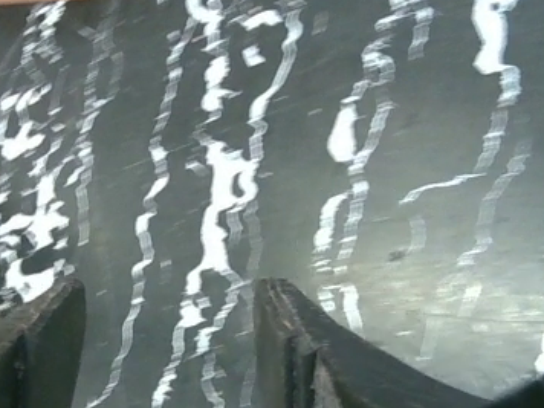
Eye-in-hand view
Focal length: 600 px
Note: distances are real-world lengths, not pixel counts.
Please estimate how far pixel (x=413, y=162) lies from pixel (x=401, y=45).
roughly 57 mm
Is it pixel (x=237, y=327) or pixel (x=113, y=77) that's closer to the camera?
pixel (x=237, y=327)
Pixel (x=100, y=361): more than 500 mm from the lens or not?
no
